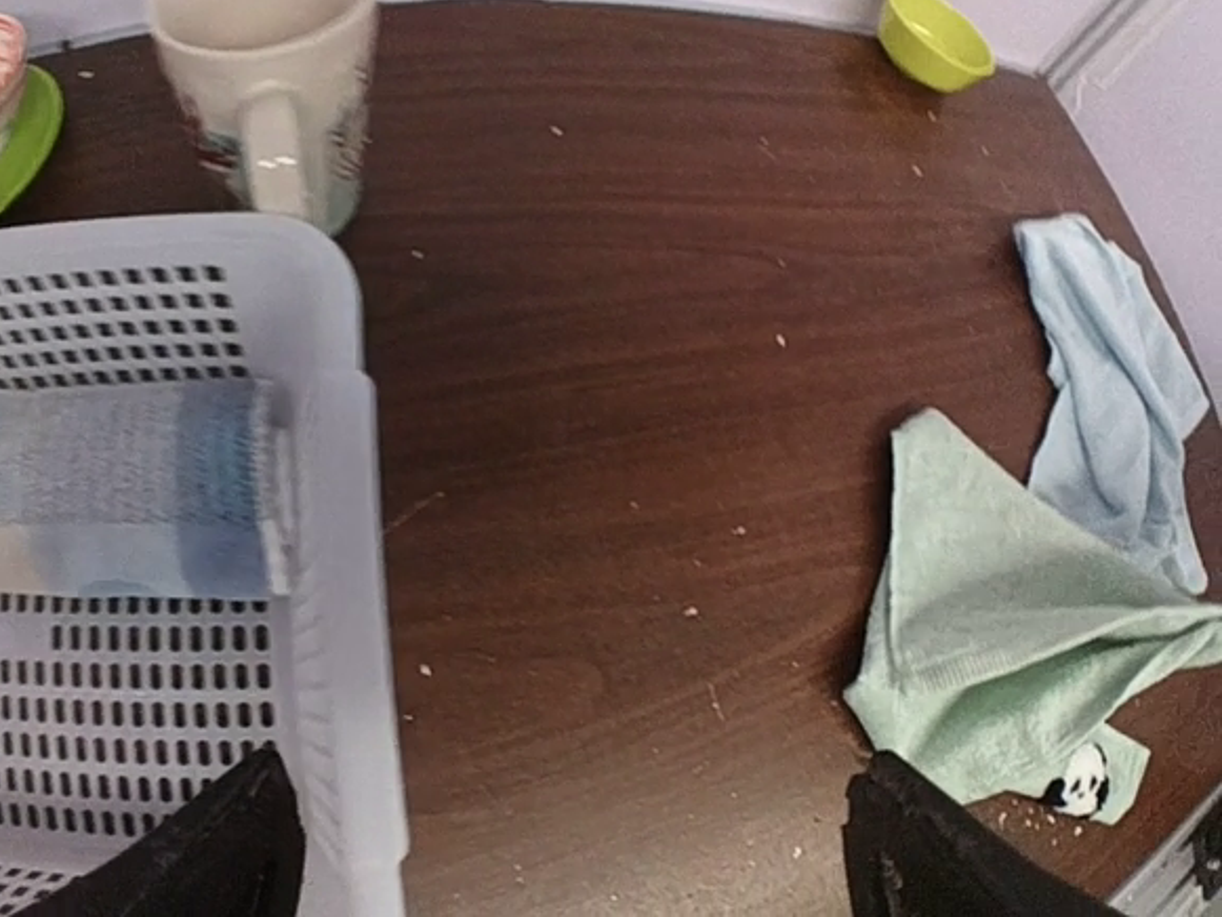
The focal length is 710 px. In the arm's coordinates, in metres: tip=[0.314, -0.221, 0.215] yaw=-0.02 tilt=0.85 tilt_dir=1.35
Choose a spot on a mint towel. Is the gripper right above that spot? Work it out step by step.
Mint towel: pixel (1014, 627)
Going straight down, the gripper lands at: (465, 745)
Offset right in the picture ≈ 0.255 m
Offset up in the picture ≈ 0.041 m
Picture right, in the arm's axes = (cos(yaw), sin(yaw)) = (cos(-0.02), sin(-0.02)) = (1.000, -0.020)
Picture up, in the arm's axes = (-sin(yaw), cos(yaw)) = (0.020, 1.000)
Move = offset right × picture right + offset up × picture up = 0.255 × (1.000, -0.020) + 0.041 × (0.020, 1.000) = (0.256, 0.036) m
Target = tip + move = (0.314, -0.221) + (0.256, 0.036) = (0.570, -0.185) m
Distance to move = √(0.256² + 0.036²) = 0.259 m
Lined up (within 0.02 m)? 0.259 ≥ 0.02, so no
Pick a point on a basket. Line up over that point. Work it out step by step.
Basket: pixel (47, 726)
Going straight down, the gripper lands at: (465, 745)
Offset right in the picture ≈ -0.183 m
Offset up in the picture ≈ -0.014 m (measured in the arm's xy plane; from this camera angle, the point appears above the landing spot)
Picture right, in the arm's axes = (cos(yaw), sin(yaw)) = (cos(-0.02), sin(-0.02)) = (1.000, -0.020)
Picture up, in the arm's axes = (-sin(yaw), cos(yaw)) = (0.020, 1.000)
Move = offset right × picture right + offset up × picture up = -0.183 × (1.000, -0.020) + (-0.014) × (0.020, 1.000) = (-0.183, -0.010) m
Target = tip + move = (0.314, -0.221) + (-0.183, -0.010) = (0.131, -0.231) m
Distance to move = √((-0.183)² + (-0.010)²) = 0.183 m
Lined up before the move (within 0.02 m)? 0.183 ≥ 0.02, so no
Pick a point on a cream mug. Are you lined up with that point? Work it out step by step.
Cream mug: pixel (261, 17)
Going straight down, the gripper lands at: (465, 745)
Offset right in the picture ≈ -0.123 m
Offset up in the picture ≈ 0.282 m
Picture right, in the arm's axes = (cos(yaw), sin(yaw)) = (cos(-0.02), sin(-0.02)) = (1.000, -0.020)
Picture up, in the arm's axes = (-sin(yaw), cos(yaw)) = (0.020, 1.000)
Move = offset right × picture right + offset up × picture up = -0.123 × (1.000, -0.020) + 0.282 × (0.020, 1.000) = (-0.117, 0.284) m
Target = tip + move = (0.314, -0.221) + (-0.117, 0.284) = (0.197, 0.063) m
Distance to move = √((-0.117)² + 0.284²) = 0.307 m
Lined up (within 0.02 m)? 0.307 ≥ 0.02, so no
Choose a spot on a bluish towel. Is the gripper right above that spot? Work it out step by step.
Bluish towel: pixel (89, 491)
Going straight down, the gripper lands at: (465, 745)
Offset right in the picture ≈ -0.148 m
Offset up in the picture ≈ 0.076 m
Picture right, in the arm's axes = (cos(yaw), sin(yaw)) = (cos(-0.02), sin(-0.02)) = (1.000, -0.020)
Picture up, in the arm's axes = (-sin(yaw), cos(yaw)) = (0.020, 1.000)
Move = offset right × picture right + offset up × picture up = -0.148 × (1.000, -0.020) + 0.076 × (0.020, 1.000) = (-0.146, 0.079) m
Target = tip + move = (0.314, -0.221) + (-0.146, 0.079) = (0.168, -0.142) m
Distance to move = √((-0.146)² + 0.079²) = 0.166 m
Lined up (within 0.02 m)? 0.166 ≥ 0.02, so no
